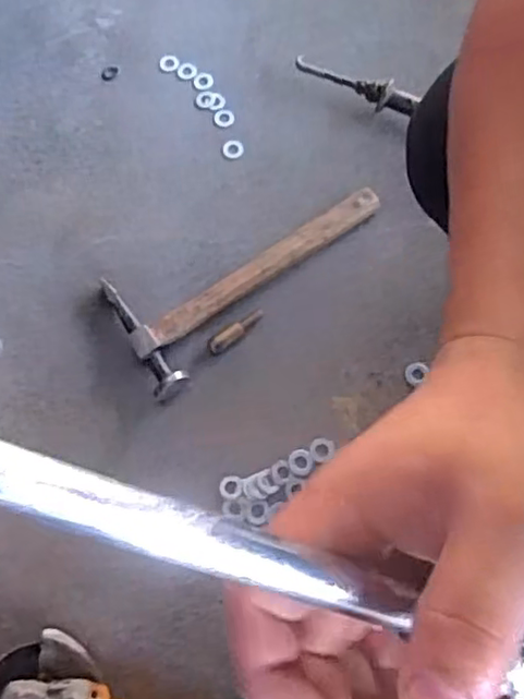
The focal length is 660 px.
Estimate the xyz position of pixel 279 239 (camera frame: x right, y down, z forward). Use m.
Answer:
(0.018, -0.121, 0.715)

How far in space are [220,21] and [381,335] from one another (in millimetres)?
440

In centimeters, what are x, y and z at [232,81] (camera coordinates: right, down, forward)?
(-3.5, -32.1, 76.5)

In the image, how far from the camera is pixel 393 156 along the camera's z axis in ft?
2.43

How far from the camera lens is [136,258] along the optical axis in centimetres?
70.2

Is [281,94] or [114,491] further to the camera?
[281,94]

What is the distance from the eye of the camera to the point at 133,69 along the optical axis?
765 millimetres

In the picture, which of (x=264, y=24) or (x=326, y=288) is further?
(x=264, y=24)

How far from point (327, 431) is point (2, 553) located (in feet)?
1.09

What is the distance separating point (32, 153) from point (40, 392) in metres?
0.28

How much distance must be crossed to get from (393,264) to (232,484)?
280 mm

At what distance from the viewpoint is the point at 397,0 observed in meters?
0.81

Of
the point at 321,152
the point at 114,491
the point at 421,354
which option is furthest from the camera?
the point at 321,152

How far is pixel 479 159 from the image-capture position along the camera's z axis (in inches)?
11.73

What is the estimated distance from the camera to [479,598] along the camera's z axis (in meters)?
0.18

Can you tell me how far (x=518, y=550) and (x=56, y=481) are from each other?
0.414ft

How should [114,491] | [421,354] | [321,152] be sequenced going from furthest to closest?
[321,152] → [421,354] → [114,491]

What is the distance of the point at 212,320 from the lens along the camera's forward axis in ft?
2.21

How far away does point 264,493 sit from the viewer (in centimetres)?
63.7

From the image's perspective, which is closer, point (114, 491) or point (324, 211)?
point (114, 491)

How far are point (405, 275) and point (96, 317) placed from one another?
12.88 inches

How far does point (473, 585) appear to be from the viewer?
188 millimetres

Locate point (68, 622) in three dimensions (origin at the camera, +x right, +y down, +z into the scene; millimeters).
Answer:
(-175, 243, 602)
